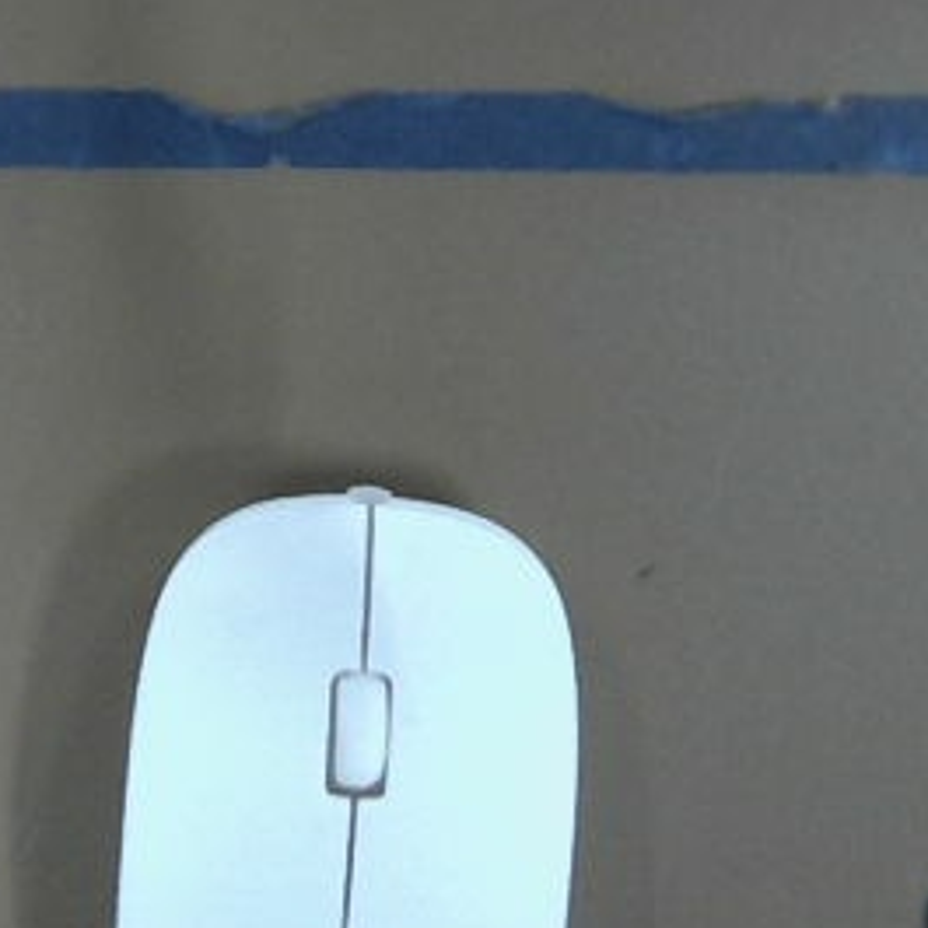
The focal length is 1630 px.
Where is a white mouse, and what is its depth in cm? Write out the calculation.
Pixel: (355, 691)
Edges: (125, 834), (569, 860)
Size in pixels = √((569 − 125)² + (860 − 834)²) = 445 px
Real size ≈ 5.5 cm
Depth = focal length × real size / size in pixels = 1630 × 5.5 / 445 = 20.1 cm
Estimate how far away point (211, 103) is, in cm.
19.0
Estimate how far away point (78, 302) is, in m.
0.20
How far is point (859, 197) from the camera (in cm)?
19.4
